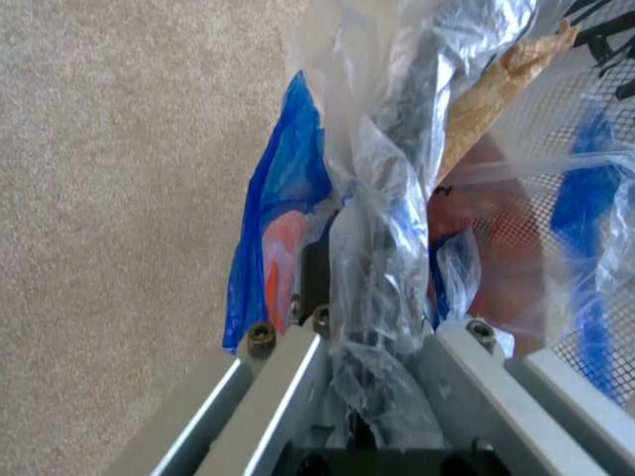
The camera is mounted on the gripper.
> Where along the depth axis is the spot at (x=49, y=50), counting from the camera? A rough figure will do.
14 inches.
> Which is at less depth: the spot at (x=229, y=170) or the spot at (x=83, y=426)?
The spot at (x=83, y=426).
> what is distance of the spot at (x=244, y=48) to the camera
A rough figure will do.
18 inches.
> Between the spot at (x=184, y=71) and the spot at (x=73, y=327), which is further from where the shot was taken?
The spot at (x=184, y=71).
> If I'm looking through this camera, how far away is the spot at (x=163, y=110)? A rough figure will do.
16 inches.
